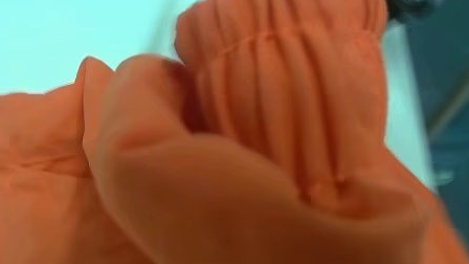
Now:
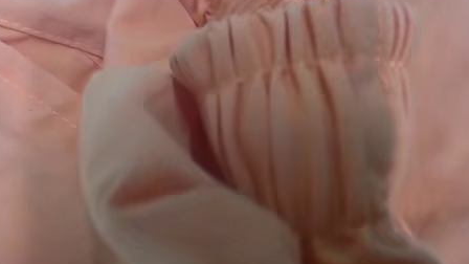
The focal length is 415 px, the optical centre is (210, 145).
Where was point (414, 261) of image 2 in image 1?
on the gripper
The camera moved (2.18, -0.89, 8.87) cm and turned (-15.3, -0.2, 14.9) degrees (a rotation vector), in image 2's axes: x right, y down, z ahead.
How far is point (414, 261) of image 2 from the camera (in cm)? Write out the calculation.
In image 1: it moves with the camera, so can't triangulate
Depth by eye ≈ 8.0 cm
